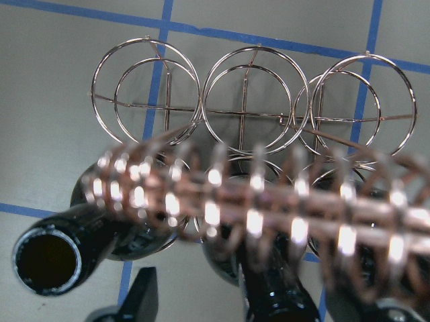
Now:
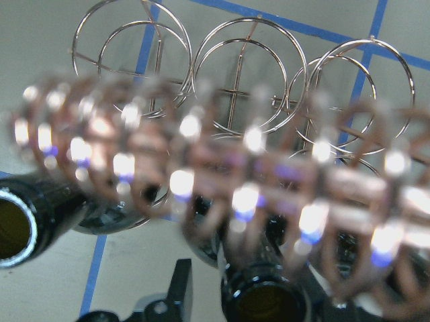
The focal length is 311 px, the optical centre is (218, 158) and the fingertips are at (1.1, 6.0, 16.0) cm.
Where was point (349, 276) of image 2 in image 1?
[369, 281]
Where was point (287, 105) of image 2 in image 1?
[294, 122]
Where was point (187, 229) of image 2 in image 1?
[215, 247]
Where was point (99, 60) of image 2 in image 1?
[115, 98]
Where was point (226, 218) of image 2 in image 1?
[244, 237]
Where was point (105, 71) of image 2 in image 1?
[120, 107]
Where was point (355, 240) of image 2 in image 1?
[371, 250]
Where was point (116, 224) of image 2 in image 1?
[143, 249]
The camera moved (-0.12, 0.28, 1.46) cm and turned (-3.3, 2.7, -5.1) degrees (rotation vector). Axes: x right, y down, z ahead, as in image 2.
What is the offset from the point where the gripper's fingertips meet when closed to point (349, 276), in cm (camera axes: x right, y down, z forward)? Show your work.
Match in image 1: (369, 281)
Lens distortion: small, but the point shifts too little to triangulate reliably
Depth by eye ≈ 19.6 cm
Right of the camera = (x - centre x) · depth / focal length = (349 - 218) · 19.6 / 311 = 8.3 cm
Down from the camera = (y - centre y) · depth / focal length = (276 - 158) · 19.6 / 311 = 7.4 cm
From the fingertips = (right, down, depth) - fingertips = (8.3, 7.4, 19.6) - (1.1, 6.0, 16.0) = (7.2, 1.4, 3.6) cm
Would the fingertips close on that exact spot? no
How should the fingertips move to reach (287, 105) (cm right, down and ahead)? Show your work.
Match in image 1: (294, 122)
Lens distortion: small
With the camera's turn undone = (294, 122) rotated by (3.3, -2.7, 5.1) degrees = (283, 110)
Shift in y = 110 - 105 = 5 px, too small to triangulate
Depth by eye ≈ 33.7 cm
Right of the camera = (x - centre x) · depth / focal length = (287 - 218) · 33.7 / 311 = 7.5 cm
Down from the camera = (y - centre y) · depth / focal length = (105 - 158) · 33.7 / 311 = -5.7 cm
From the fingertips = (right, down, depth) - fingertips = (7.5, -5.7, 33.7) - (1.1, 6.0, 16.0) = (6.4, -11.7, 17.7) cm
Would the fingertips close on that exact spot? no
